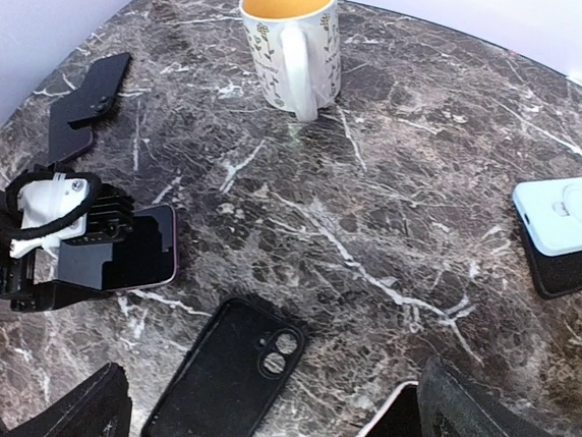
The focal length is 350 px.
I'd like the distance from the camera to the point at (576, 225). about 24 cm
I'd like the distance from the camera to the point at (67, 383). about 25 cm
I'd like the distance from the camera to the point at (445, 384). about 8 cm
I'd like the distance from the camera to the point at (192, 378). about 25 cm
